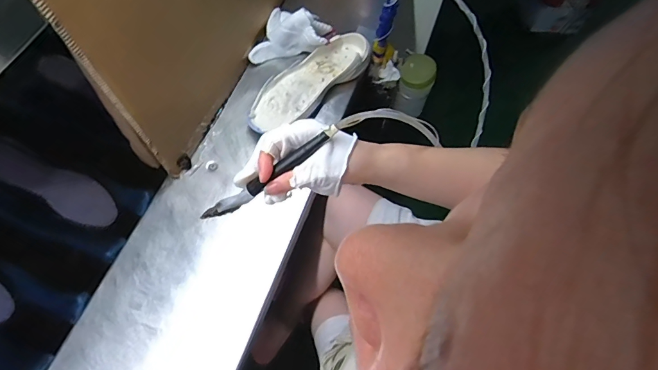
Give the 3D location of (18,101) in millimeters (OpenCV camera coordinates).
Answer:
(-575, -154, 728)

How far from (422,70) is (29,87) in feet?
2.522

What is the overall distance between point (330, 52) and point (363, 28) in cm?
14.3

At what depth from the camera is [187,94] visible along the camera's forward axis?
0.667 metres

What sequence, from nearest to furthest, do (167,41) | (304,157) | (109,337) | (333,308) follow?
(304,157) → (109,337) → (167,41) → (333,308)

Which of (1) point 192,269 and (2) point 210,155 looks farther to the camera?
(2) point 210,155

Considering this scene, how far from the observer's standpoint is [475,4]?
6.837ft

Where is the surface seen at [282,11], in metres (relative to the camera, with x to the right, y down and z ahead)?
(-0.099, -0.369, 0.842)

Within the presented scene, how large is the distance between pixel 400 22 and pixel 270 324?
0.924m

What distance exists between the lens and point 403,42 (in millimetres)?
1236

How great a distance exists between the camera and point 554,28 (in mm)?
1923

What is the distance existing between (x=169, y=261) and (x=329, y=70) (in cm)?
44.9

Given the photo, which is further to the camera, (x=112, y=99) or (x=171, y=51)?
(x=171, y=51)

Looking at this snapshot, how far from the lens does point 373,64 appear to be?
2.708 feet

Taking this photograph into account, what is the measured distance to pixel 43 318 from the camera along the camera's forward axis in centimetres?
61.5

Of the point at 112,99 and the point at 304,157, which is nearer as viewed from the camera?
the point at 304,157

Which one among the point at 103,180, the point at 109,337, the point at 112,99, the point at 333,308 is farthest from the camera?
the point at 333,308

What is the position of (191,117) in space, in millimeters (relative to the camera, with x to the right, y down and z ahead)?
(-235, -116, 674)

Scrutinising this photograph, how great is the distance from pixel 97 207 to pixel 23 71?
29.9 cm

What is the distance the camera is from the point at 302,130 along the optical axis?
392 mm

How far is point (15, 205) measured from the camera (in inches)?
26.46

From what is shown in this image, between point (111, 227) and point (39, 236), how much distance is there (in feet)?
0.387

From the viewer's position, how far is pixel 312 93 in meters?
0.739
